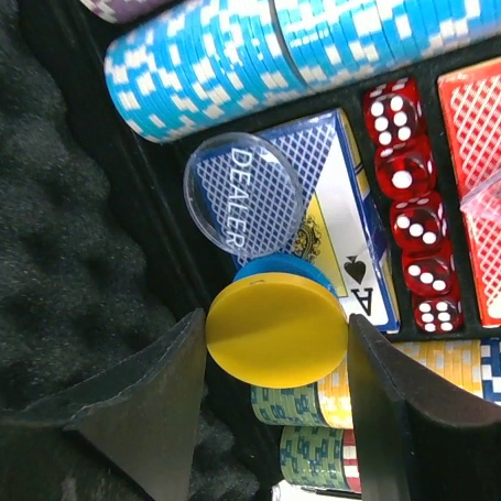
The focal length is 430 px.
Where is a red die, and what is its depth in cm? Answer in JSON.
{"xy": [418, 222], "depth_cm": 15.3}
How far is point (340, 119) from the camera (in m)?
0.146
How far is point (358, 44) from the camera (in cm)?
11.8
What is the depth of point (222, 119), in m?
0.152
